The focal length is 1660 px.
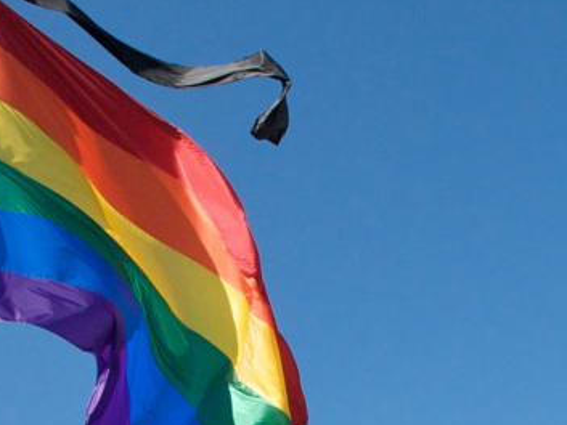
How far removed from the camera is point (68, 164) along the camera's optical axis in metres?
7.08

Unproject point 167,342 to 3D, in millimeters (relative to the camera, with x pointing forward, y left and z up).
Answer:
(7051, 482, -544)

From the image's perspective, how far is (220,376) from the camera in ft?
23.5

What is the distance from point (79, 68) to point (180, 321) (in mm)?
1214

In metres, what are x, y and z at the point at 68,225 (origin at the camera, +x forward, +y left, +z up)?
(6.84, 0.87, -0.05)

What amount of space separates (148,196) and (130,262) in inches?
17.7

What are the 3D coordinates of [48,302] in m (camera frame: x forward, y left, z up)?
(6.60, 0.91, -0.35)

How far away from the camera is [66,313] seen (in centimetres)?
664

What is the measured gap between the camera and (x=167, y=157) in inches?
303

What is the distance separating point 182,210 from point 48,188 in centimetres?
87

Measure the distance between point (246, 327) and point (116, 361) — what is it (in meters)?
0.81

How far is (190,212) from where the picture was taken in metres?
7.60

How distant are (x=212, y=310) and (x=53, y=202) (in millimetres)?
931

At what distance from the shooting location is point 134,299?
275 inches

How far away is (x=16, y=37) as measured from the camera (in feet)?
23.2

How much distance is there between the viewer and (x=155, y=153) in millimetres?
7632

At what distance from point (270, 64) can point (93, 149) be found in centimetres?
111

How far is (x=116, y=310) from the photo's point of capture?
6.82m
